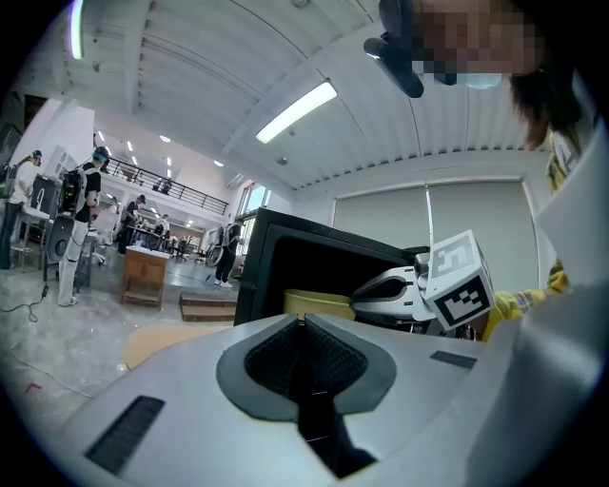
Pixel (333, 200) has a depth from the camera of 285.8 cm.
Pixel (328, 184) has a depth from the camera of 294.2 cm.
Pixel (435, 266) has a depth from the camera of 13.5 cm.
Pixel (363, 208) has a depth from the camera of 251.9 cm.
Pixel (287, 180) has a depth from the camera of 324.7 cm.
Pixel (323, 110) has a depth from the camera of 141.1 cm.
